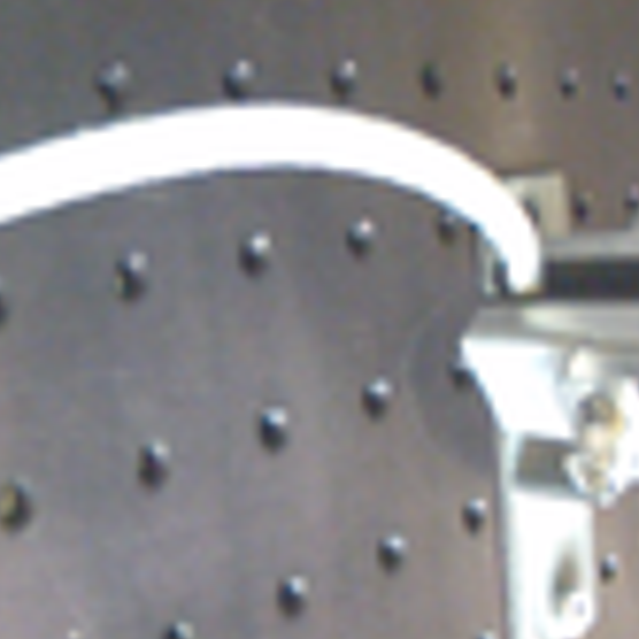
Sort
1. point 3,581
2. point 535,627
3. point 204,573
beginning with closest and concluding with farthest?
point 3,581 → point 204,573 → point 535,627

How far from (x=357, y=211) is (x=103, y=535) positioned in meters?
0.070

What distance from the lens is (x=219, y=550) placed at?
5.65 inches

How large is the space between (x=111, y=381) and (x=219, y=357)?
21 mm

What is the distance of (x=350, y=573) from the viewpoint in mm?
160

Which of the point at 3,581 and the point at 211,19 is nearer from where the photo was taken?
the point at 3,581

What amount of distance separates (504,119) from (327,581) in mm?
93

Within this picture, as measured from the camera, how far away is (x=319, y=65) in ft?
0.522

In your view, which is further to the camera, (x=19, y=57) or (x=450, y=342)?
(x=450, y=342)

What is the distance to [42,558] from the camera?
125 mm

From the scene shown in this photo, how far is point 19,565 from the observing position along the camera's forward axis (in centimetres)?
12.3

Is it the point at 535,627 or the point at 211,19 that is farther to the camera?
the point at 535,627

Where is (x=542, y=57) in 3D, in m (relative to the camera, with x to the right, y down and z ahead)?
(0.057, -0.051, 0.199)

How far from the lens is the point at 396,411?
0.168 m

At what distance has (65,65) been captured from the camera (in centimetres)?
13.0

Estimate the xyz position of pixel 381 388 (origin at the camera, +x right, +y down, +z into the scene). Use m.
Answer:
(0.013, 0.011, 0.167)

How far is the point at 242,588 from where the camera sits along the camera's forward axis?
0.479ft

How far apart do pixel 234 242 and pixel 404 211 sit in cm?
4.1

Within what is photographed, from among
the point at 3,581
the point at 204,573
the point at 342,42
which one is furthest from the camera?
the point at 342,42

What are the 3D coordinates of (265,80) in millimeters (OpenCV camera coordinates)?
(-10, -34, 152)

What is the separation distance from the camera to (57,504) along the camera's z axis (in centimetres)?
12.7

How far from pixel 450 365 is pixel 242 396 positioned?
5.2cm

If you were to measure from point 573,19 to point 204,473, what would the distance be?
13.8cm
